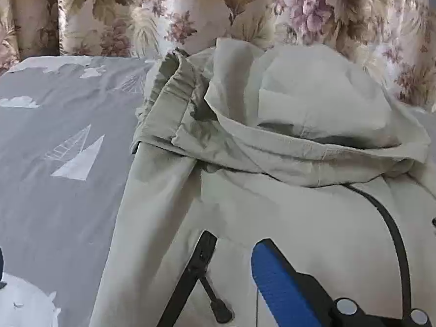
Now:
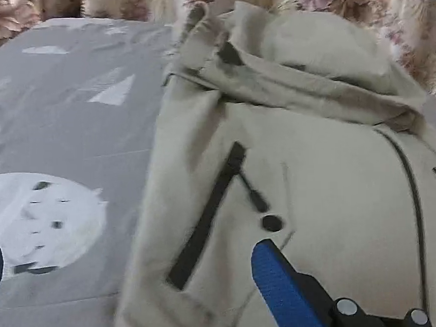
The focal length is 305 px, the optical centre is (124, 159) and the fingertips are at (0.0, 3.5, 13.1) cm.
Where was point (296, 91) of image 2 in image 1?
[281, 157]
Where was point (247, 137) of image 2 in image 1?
[219, 222]
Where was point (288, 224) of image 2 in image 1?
out of view
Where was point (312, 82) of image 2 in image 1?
[299, 147]
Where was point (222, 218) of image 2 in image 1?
out of view
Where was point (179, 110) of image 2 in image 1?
[143, 194]
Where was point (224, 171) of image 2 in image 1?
[185, 275]
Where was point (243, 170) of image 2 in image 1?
[208, 272]
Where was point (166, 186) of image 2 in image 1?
[116, 302]
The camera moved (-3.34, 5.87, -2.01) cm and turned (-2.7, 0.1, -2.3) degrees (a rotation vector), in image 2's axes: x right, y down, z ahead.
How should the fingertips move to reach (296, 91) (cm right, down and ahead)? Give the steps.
In image 1: (281, 157)
Lens distortion: too large to triangulate
Estimated depth ≈ 26.0 cm
Right of the camera ≈ 16.9 cm
Down from the camera ≈ -6.7 cm
Offset = (right, down, depth) - fingertips = (16.9, -6.7, 26.0) - (0.0, 3.5, 13.1) = (16.9, -10.2, 12.9) cm
Is that point where the fingertips would close? no
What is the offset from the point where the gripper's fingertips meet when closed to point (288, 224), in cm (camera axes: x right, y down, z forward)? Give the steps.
In image 1: out of view, so can't triangulate
Estimated depth ≈ 16.7 cm
Right of the camera ≈ 10.2 cm
Down from the camera ≈ 4.1 cm
Offset = (right, down, depth) - fingertips = (10.2, 4.1, 16.7) - (0.0, 3.5, 13.1) = (10.2, 0.6, 3.6) cm
Is that point where the fingertips would close? no
